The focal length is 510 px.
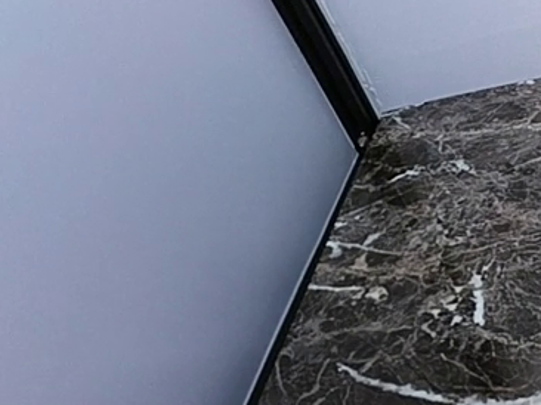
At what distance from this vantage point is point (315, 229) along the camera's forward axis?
476mm

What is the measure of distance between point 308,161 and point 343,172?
0.065 meters

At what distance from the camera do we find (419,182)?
15.45 inches

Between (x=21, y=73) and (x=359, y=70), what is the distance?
14.18 inches

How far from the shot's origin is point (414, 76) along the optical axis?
505 mm

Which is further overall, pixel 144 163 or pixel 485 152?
pixel 485 152

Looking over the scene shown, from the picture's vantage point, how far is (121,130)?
32.7 cm

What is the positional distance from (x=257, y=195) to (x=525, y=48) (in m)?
0.288

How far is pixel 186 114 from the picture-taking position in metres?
0.374

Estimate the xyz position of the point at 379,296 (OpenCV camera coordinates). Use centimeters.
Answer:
(7.1, 6.1, 32.2)

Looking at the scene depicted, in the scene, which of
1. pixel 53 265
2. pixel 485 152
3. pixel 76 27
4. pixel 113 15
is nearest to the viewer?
pixel 53 265

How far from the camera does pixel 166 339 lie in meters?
0.321

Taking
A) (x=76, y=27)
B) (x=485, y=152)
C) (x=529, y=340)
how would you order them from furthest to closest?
(x=485, y=152)
(x=76, y=27)
(x=529, y=340)

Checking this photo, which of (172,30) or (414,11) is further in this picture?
(414,11)

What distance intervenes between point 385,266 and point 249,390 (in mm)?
139

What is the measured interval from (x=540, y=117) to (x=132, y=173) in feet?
1.033

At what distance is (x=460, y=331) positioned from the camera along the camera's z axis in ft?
0.869

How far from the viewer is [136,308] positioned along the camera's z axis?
310 millimetres

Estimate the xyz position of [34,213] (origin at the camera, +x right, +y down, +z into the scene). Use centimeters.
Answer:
(-13.4, 0.5, 26.8)

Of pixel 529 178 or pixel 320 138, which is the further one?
pixel 320 138

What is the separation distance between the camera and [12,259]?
25.3 cm

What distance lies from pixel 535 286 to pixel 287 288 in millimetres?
219

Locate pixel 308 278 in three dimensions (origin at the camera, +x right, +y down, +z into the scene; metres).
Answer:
(0.030, 0.062, 0.410)
